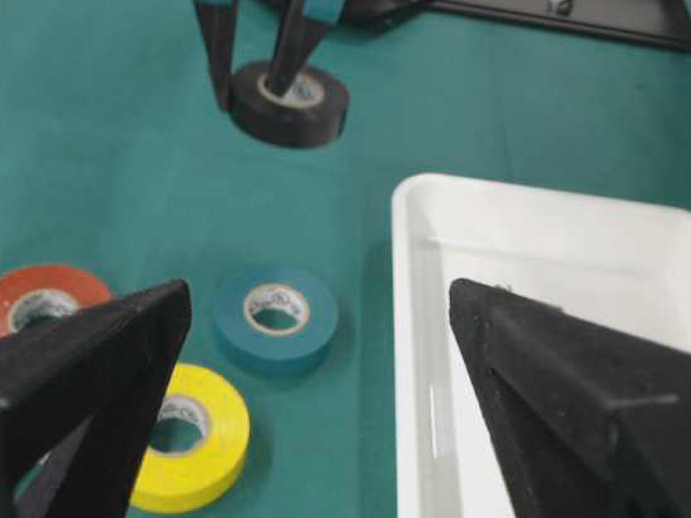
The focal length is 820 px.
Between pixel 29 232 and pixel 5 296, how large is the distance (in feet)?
0.219

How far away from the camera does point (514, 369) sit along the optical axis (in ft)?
0.389

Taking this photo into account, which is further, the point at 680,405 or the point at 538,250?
the point at 538,250

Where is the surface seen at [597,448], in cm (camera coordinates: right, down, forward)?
(2.8, 2.1, 8.9)

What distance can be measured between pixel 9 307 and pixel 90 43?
28.0cm

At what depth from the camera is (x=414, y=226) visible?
1.672 ft

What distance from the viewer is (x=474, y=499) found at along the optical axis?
40.7 cm

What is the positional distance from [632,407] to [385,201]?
475mm

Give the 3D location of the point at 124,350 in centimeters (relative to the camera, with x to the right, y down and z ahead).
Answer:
(-3.3, 1.4, 12.1)

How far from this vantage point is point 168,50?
638 millimetres

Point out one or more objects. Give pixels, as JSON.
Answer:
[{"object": "roll", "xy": [290, 105]}]

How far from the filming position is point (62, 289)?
1.442 feet

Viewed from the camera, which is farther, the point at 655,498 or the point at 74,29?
the point at 74,29

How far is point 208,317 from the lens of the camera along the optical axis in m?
0.463

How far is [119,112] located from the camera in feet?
1.889

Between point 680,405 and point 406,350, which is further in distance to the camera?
point 406,350

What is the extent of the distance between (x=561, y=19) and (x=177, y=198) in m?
0.441

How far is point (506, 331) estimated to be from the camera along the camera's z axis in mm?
121
